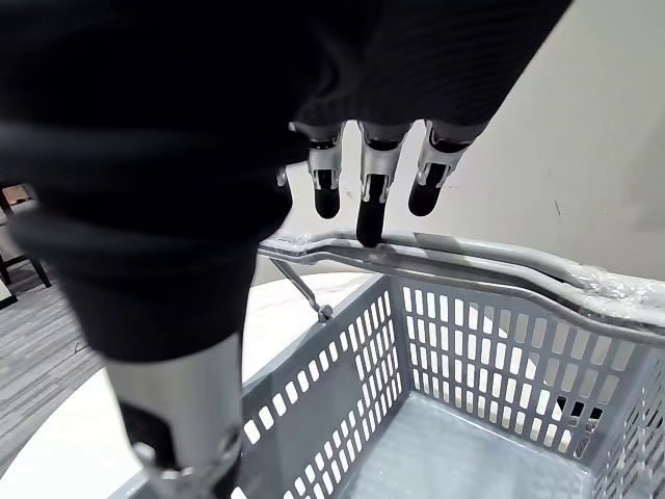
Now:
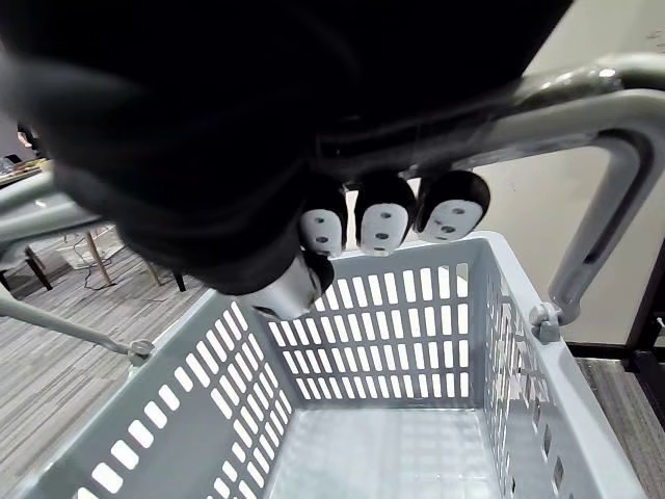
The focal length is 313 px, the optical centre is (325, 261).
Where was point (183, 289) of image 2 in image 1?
hidden
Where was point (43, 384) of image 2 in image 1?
[15, 389]
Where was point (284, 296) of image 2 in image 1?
moved
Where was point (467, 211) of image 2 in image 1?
moved
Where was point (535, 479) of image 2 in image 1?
out of view
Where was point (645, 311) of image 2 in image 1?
out of view
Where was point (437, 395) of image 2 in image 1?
out of view
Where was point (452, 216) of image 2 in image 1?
moved
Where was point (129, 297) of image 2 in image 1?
hidden
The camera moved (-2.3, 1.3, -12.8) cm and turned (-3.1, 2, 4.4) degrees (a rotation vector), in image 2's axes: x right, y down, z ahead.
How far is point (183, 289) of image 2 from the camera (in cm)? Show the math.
In image 1: hidden, so can't triangulate
Estimated depth ≈ 189.7 cm
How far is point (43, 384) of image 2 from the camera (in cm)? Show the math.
In image 1: (15, 389)
Lens distortion: too large to triangulate
Estimated depth ≈ 137.5 cm
